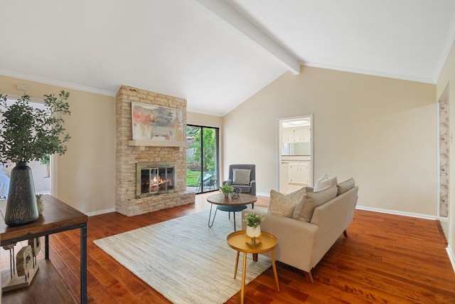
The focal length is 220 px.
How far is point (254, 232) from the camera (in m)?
2.109
